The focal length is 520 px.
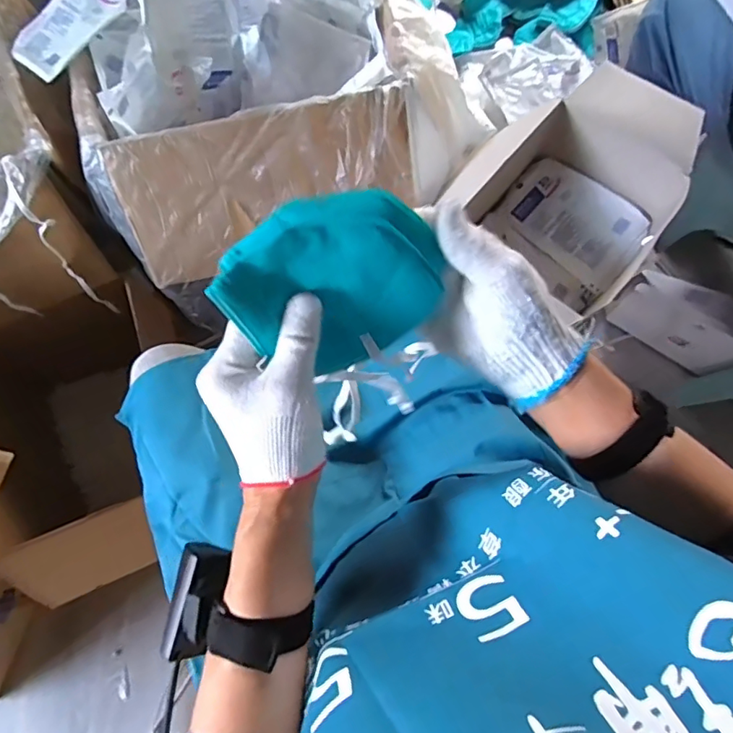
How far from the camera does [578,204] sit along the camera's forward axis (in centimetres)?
76.9

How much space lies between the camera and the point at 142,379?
616 mm

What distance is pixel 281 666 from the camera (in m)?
0.307

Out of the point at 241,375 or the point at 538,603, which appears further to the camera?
the point at 241,375

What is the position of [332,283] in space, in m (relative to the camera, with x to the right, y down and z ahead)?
(-0.021, -0.050, 0.311)

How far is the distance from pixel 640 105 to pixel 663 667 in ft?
2.170

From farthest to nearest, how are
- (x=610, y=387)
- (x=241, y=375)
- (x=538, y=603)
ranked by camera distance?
(x=610, y=387) > (x=241, y=375) > (x=538, y=603)

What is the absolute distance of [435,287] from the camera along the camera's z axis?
0.336 meters

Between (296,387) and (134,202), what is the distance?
517 mm

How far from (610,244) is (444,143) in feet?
0.934

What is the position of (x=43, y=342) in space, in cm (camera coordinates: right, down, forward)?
(-61.2, -4.6, 97.9)

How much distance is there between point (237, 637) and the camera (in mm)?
302

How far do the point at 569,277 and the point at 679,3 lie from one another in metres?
0.627

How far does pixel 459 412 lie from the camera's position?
1.834ft

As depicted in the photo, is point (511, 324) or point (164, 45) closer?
point (511, 324)

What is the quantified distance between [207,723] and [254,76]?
0.740 metres

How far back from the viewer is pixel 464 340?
36.2 cm

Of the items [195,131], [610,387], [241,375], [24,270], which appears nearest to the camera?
[241,375]

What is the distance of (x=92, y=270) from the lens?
0.769 m

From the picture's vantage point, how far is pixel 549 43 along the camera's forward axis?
1.300m

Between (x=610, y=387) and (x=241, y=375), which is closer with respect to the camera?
(x=241, y=375)

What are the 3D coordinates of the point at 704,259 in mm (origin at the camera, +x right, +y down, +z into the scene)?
(826, -261, 1264)

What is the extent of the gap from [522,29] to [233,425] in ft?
4.641
